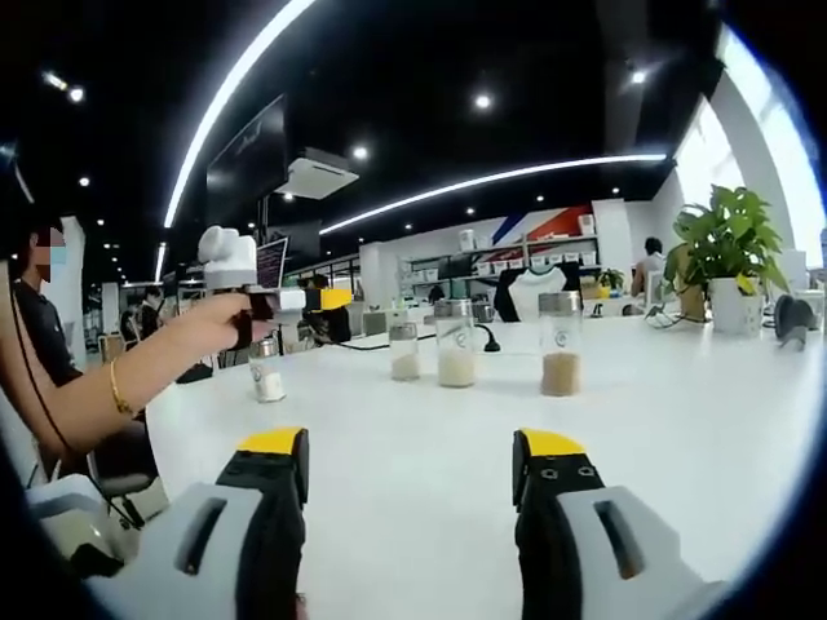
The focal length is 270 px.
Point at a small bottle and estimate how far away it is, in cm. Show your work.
Pixel: (455, 317)
Edges: (437, 344), (472, 342)
Size in pixels = √((472 − 437)² + (344 − 342)²) = 35 px
Actual size ≈ 4.8 cm
Depth = focal length × actual size ÷ size in pixels = 270 × 4.8 ÷ 35 = 37.0 cm
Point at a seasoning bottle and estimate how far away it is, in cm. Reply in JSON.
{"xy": [561, 315], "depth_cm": 27.5}
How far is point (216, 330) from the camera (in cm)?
23.4
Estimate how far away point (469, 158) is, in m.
3.459
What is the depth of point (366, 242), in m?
5.706
